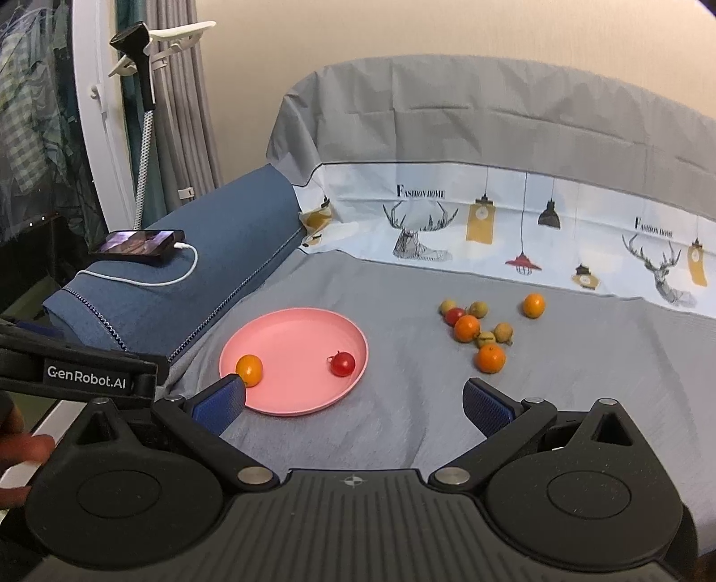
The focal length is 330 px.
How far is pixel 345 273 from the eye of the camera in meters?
0.627

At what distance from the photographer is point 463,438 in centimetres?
32.8

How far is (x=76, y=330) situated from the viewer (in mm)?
286

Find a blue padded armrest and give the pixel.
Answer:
(188, 287)

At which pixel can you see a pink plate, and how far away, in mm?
(285,330), 488 mm

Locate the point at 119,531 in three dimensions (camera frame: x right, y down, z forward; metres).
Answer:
(-0.038, 0.037, 0.034)

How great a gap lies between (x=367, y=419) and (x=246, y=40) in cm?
112.2

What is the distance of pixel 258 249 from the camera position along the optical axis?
596mm

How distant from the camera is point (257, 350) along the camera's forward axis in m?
0.455

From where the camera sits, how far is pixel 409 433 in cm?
34.4

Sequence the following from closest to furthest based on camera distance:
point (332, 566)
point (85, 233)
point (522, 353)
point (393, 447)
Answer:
point (332, 566) → point (393, 447) → point (522, 353) → point (85, 233)

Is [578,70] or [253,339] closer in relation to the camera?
[253,339]

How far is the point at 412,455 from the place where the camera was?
0.319 m

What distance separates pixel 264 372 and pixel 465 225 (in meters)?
0.537

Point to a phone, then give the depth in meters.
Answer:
(138, 243), 0.408 meters

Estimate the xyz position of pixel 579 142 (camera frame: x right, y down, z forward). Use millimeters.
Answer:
(506, -355, 569)

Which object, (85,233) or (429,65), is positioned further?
(85,233)

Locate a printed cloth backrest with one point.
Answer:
(492, 224)

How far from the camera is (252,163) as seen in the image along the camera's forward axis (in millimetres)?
1060

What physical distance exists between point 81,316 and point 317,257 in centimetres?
45.7

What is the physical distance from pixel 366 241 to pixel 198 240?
369 millimetres
